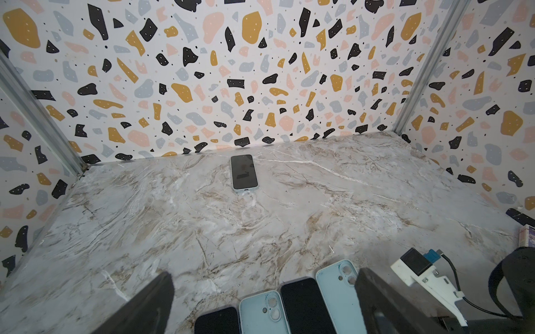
How do I reposition the tool tip sideways and up or down so it's aimed at the light blue phone case at (259, 323)?

That's 0.2 inches left and 9.9 inches down.

Aligning with the bare black phone at (307, 313). Lateral correction? Vertical correction?

3.0 inches right and 9.8 inches down in the gripper's frame.

How far does the light blue phone case at (259, 323) lie from the point of view of this shot?

12.1 inches, roughly.

